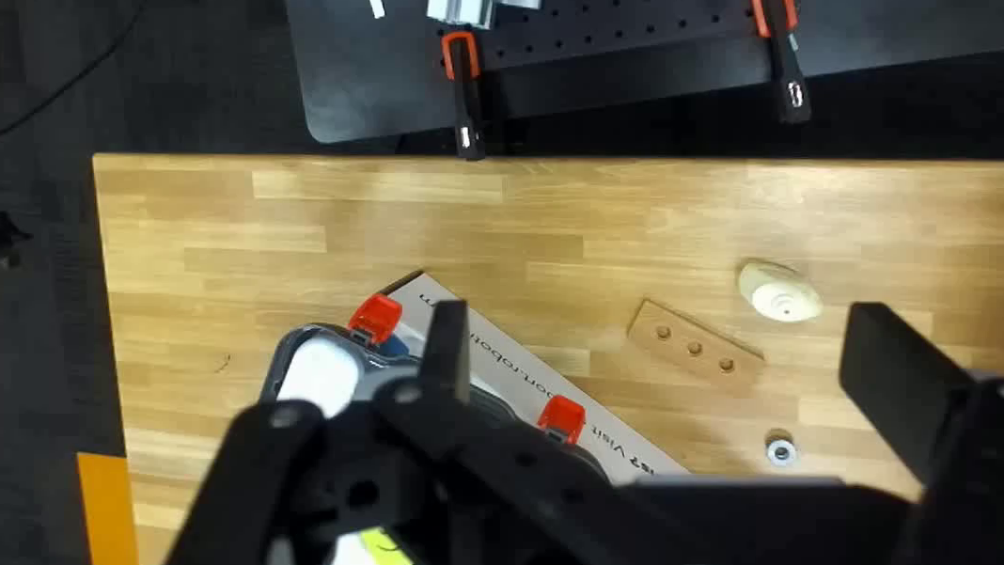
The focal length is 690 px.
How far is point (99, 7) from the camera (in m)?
1.590
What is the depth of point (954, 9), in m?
0.526
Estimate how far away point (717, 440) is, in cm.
63.3
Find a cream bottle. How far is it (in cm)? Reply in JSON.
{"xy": [779, 290], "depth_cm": 52.2}
